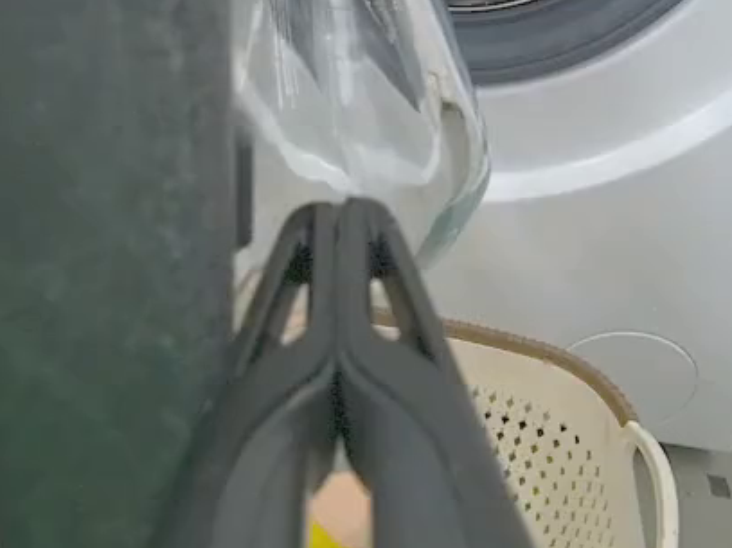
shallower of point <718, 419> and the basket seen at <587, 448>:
the basket seen at <587, 448>
